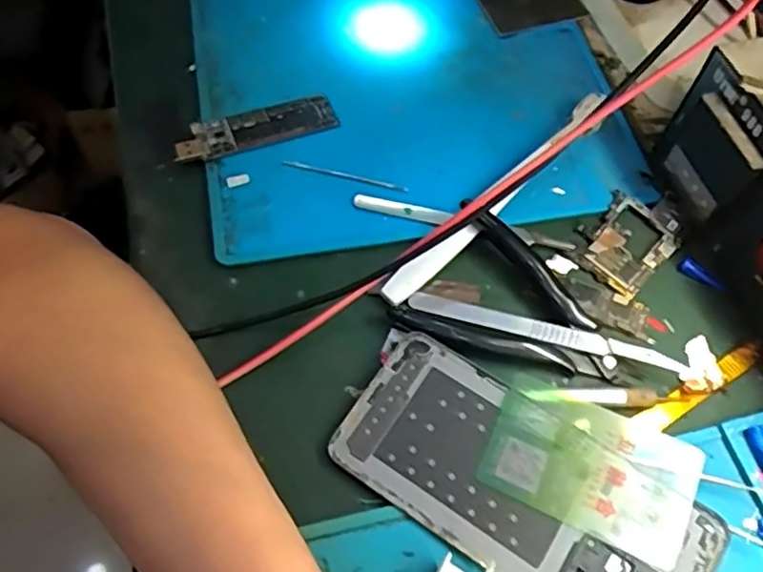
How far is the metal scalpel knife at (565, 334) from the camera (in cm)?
32.0
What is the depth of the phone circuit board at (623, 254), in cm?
35.3
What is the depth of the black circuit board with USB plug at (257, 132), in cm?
37.6
